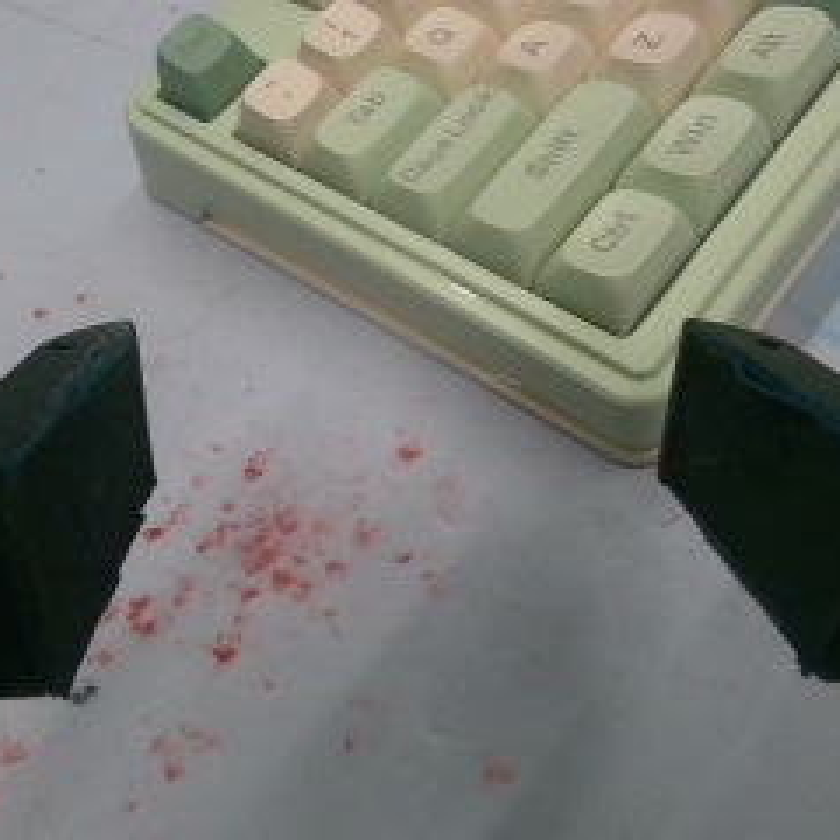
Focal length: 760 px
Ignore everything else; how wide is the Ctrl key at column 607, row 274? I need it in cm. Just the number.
2.3
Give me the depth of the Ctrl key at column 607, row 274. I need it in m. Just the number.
0.118
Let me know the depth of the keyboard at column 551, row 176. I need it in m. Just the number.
0.129
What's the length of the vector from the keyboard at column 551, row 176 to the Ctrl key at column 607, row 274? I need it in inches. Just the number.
0.9
